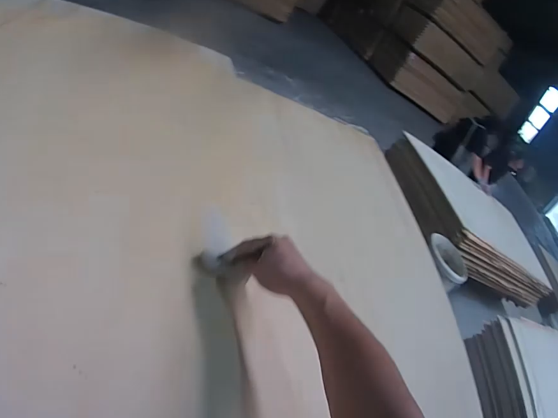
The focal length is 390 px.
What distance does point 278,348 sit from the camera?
1.871 ft

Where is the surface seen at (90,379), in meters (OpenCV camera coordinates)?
(-0.203, 0.198, 0.376)

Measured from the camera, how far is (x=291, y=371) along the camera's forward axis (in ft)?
1.817

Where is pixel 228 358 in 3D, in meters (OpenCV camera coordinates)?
(-0.062, 0.206, 0.513)

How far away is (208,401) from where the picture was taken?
0.451m

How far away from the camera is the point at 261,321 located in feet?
1.938

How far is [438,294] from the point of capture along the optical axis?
3.354 feet

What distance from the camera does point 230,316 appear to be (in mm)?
569

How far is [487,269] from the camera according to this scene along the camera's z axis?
2904mm

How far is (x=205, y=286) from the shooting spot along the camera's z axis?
58.3 centimetres

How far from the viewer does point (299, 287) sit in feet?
1.656
